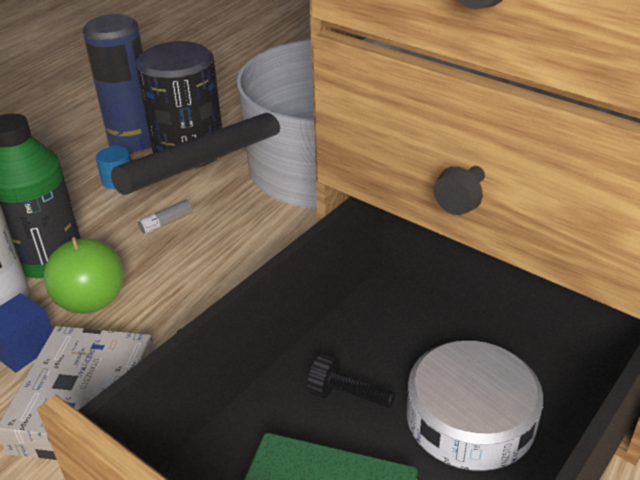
Checking the can near (118, 79) against pixel (22, 312), the farther from the camera turns out to be the can near (118, 79).
The z-distance from the camera to the bottle near (33, 196) is 60.0 cm.
From where the picture was taken, pixel (514, 359) is about 50.3 cm away.
The camera is separated from pixel (451, 249) by 57.7 cm.
Pixel (140, 166) lies at roughly 55.8 cm from the camera.
